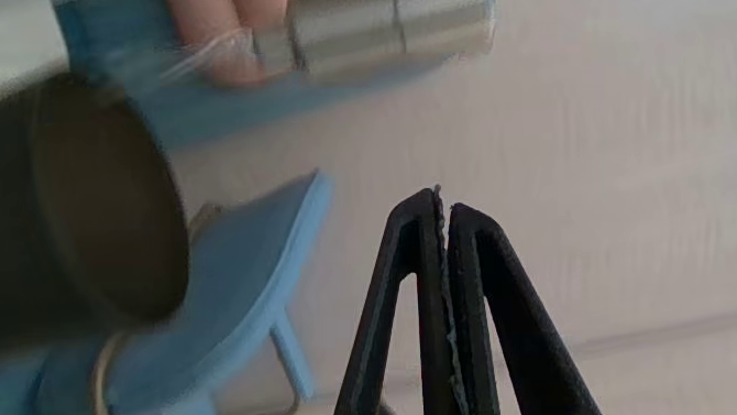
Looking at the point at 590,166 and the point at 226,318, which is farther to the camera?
the point at 590,166

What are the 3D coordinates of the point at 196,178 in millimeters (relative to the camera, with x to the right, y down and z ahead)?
(-312, -50, 1297)

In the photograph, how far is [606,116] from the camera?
1161mm

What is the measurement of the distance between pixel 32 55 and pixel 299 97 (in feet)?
2.364

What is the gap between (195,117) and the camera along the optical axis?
4.157ft

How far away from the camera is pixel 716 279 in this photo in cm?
121.2

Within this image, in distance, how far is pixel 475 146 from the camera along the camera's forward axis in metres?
1.209

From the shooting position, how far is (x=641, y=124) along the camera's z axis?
3.792 feet

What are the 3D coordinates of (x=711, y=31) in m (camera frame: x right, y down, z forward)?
(0.521, -0.267, 1.100)

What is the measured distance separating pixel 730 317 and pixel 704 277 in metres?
0.090

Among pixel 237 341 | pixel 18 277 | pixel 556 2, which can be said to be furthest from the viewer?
pixel 556 2

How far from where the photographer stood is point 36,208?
167 mm

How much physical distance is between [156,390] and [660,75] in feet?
2.885

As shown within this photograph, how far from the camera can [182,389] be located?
727 mm

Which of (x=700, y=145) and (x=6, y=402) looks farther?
(x=700, y=145)

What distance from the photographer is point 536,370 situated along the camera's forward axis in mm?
102

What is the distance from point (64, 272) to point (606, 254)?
1.165 meters

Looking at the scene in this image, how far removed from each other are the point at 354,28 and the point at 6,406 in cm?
84.5

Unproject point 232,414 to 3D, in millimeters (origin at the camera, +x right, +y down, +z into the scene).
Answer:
(-283, 431, 1463)

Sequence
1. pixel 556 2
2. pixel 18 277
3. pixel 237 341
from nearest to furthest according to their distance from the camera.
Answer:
pixel 18 277 → pixel 237 341 → pixel 556 2

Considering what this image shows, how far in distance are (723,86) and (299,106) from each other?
680 mm

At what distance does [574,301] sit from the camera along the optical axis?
4.145 ft

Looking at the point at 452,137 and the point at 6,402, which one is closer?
the point at 6,402
